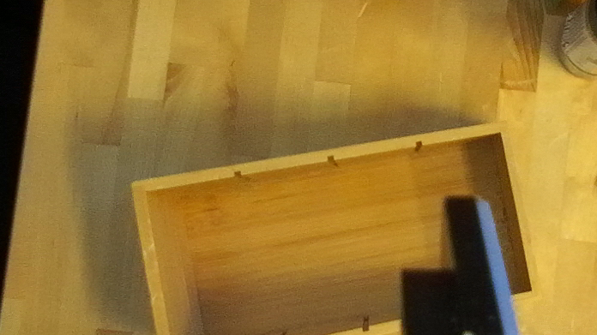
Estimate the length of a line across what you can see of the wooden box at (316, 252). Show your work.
Real size: about 26.3 cm
Edges: (148, 281), (518, 219)
Size in pixels = sqrt((518 - 148)^2 + (281 - 219)^2) = 375 px
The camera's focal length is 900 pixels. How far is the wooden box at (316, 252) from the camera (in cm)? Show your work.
Distance = focal length * real size / size in pixels = 900 * 26.3 / 375 = 63.1 cm
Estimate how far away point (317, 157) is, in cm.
59.3
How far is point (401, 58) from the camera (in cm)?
68.8
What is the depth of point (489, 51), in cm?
68.8
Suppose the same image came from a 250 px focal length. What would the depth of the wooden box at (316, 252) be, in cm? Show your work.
Distance = focal length * real size / size in pixels = 250 * 26.3 / 375 = 17.5 cm
